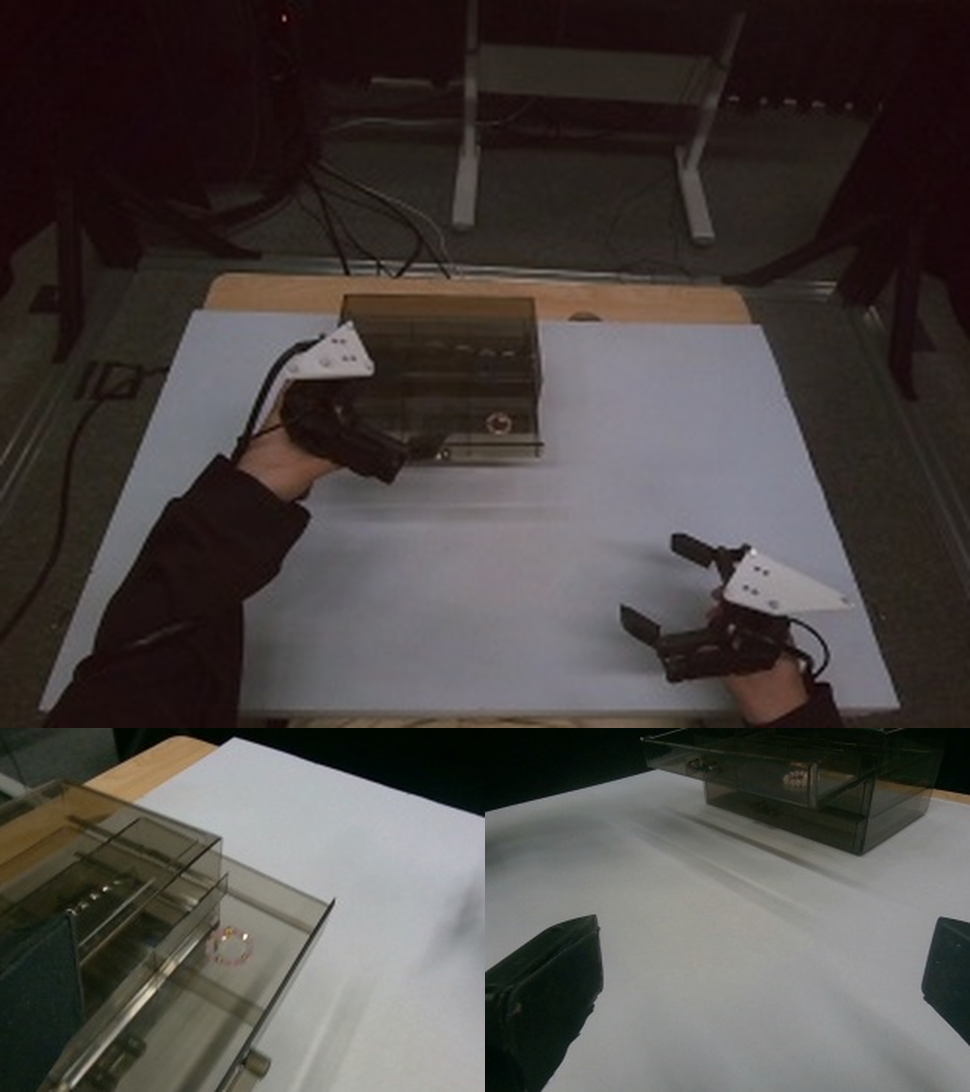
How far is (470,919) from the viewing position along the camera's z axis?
1.212 ft

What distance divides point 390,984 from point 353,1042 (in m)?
0.062

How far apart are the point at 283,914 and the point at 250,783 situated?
0.300 m

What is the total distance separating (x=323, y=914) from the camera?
22.6cm

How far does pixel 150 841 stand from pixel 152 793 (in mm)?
230

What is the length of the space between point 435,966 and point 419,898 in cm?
7.8

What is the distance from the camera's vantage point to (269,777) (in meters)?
0.523

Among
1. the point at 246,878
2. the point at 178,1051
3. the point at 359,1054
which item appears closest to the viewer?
the point at 178,1051

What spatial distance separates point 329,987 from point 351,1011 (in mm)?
23

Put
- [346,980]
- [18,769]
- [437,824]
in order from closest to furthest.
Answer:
[346,980], [437,824], [18,769]

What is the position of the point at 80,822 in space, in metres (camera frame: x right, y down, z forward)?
(-0.116, -0.063, 0.306)

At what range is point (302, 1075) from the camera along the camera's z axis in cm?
26.3

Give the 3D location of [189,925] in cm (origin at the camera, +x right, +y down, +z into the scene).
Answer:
(-3.0, 0.9, 23.9)

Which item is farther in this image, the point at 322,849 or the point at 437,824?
the point at 437,824

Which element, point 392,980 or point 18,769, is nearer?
point 392,980

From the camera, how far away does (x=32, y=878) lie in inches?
11.72

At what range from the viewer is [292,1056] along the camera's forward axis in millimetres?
271

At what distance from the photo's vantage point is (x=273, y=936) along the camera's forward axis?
0.256 m

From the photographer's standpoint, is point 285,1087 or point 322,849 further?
point 322,849

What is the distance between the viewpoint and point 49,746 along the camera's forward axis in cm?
185.6

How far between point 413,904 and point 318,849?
108 mm

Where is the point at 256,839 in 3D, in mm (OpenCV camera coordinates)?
(14, -72, 433)

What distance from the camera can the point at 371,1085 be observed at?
261mm
